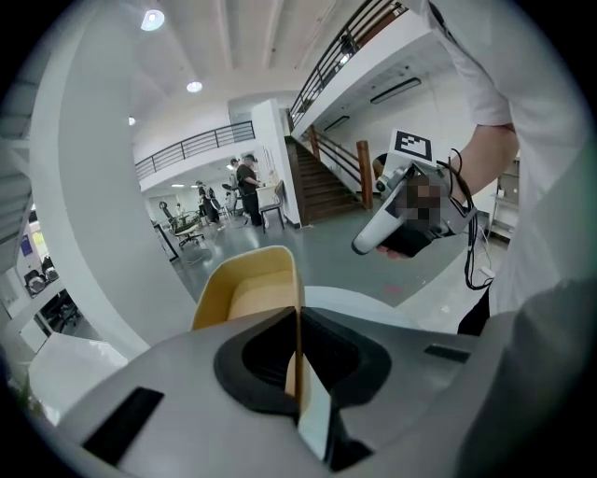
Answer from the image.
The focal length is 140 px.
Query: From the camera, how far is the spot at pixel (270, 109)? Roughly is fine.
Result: 1.6 meters
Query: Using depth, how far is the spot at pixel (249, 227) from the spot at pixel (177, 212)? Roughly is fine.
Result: 3.6 meters
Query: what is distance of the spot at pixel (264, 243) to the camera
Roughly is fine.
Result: 2.1 meters
